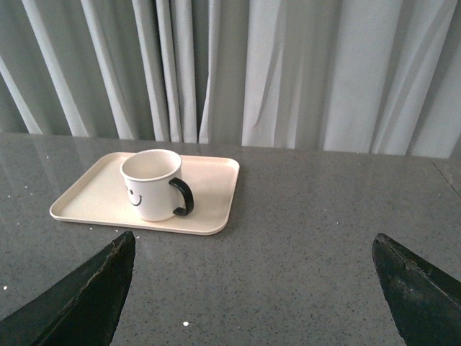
Forward gap along the tool axis between gripper tips and the mug @ (159, 194)? Use mm. Format: JSON
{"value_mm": 274}
With respect to the gripper, is the mug @ (159, 194) located on the left or on the right? Format: JSON
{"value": "left"}
